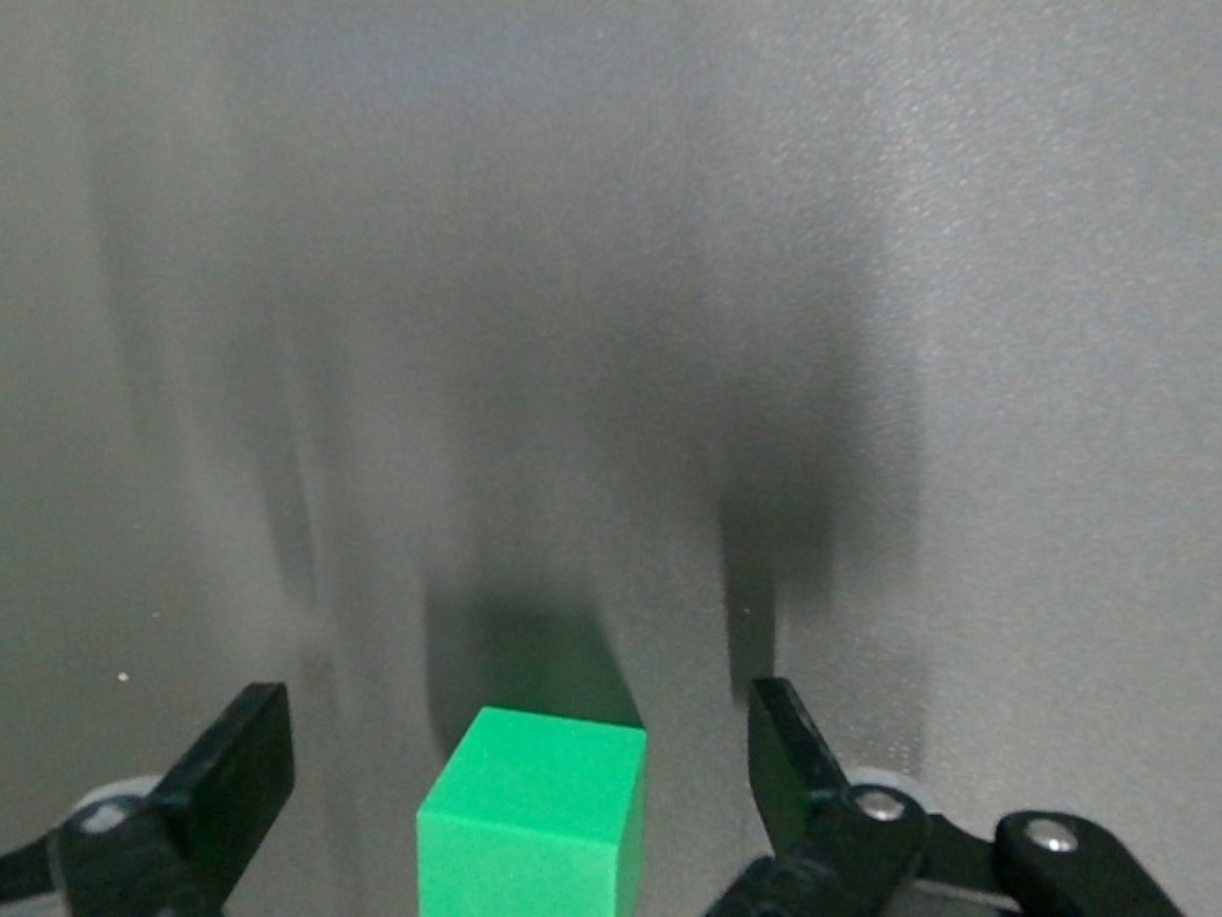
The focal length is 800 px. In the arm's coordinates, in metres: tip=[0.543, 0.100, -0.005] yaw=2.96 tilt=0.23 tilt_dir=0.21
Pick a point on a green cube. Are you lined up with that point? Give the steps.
Green cube: pixel (532, 815)
Spot straight below the gripper: (522, 734)
Offset right in the picture ≈ 0.010 m
Offset up in the picture ≈ 0.002 m
Picture right, in the arm's axes = (cos(yaw), sin(yaw)) = (cos(2.96), sin(2.96)) = (-0.984, 0.181)
Picture up, in the arm's axes = (-sin(yaw), cos(yaw)) = (-0.181, -0.984)
Move = offset right × picture right + offset up × picture up = 0.010 × (-0.984, 0.181) + 0.002 × (-0.181, -0.984) = (-0.010, 0.000) m
New position = tip + move = (0.543, 0.100) + (-0.010, 0.000) = (0.533, 0.100) m
Distance to move = √((-0.010)² + 0.000²) = 0.010 m
Lined up (within 0.02 m)? 0.010 < 0.02, so yes
